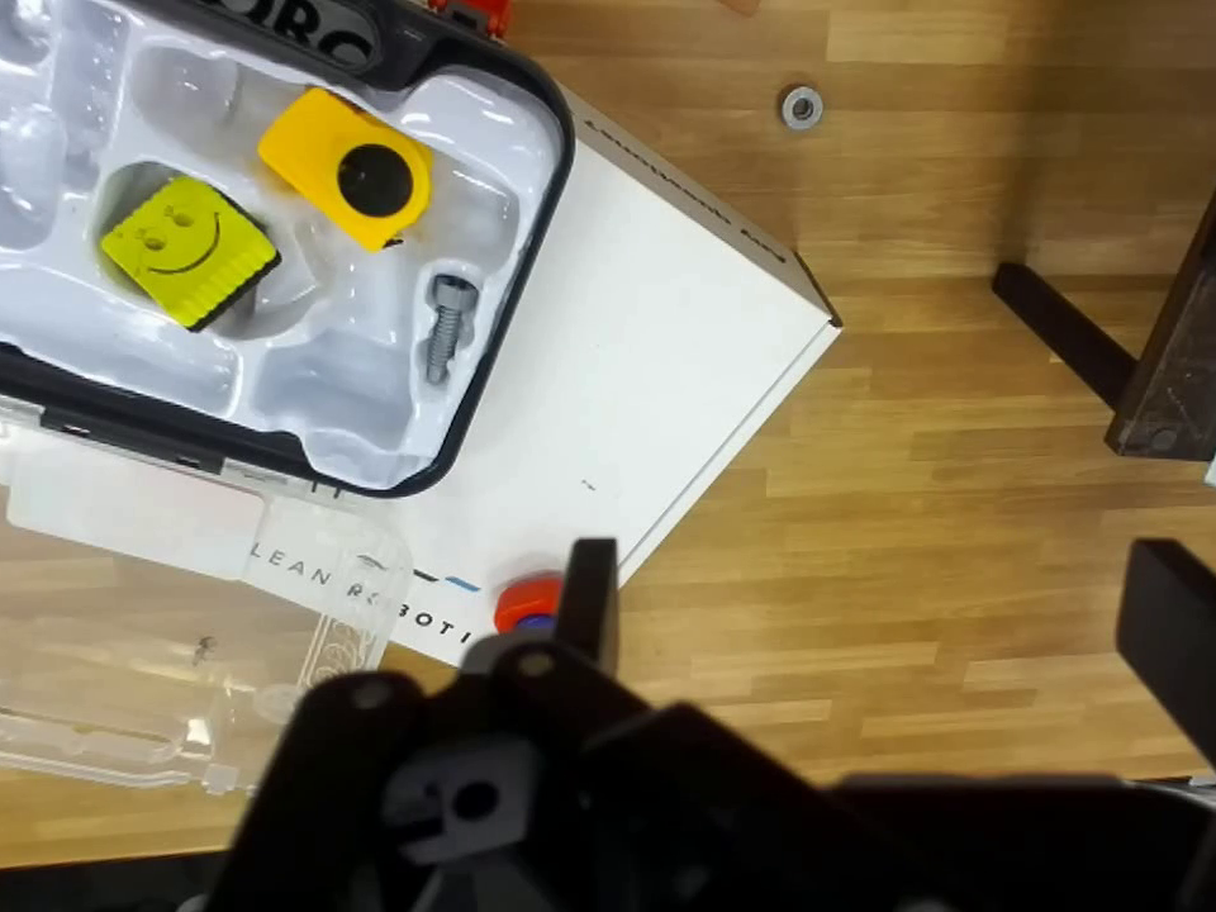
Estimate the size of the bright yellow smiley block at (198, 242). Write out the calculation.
Real span ≈ 5.3 cm
Endpoints: (145, 292), (237, 207)
Span in the image = sqrt((237 - 145)^2 + (292 - 207)^2) = 125 px
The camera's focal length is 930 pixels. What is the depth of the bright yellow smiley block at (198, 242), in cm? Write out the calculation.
Distance = focal length * real span / span in the image = 930 * 5.3 / 125 = 39.4 cm
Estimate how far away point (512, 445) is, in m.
0.543
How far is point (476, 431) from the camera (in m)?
0.536
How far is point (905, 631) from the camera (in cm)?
82.7
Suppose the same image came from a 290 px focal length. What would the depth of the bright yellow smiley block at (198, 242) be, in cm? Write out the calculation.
Distance = focal length * real span / span in the image = 290 * 5.3 / 125 = 12.3 cm
